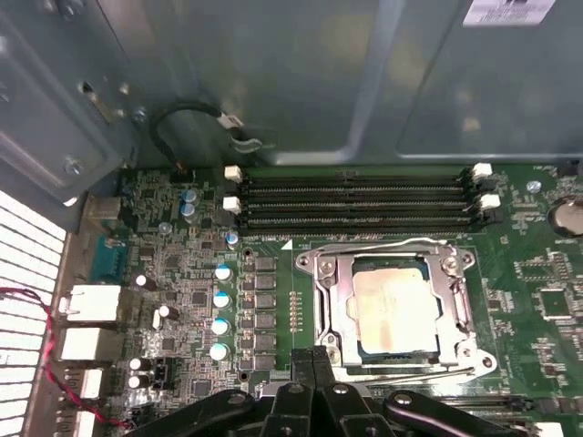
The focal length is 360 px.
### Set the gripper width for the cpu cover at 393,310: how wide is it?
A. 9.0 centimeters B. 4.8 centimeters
B

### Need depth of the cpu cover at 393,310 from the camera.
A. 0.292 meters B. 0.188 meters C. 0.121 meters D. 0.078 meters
B

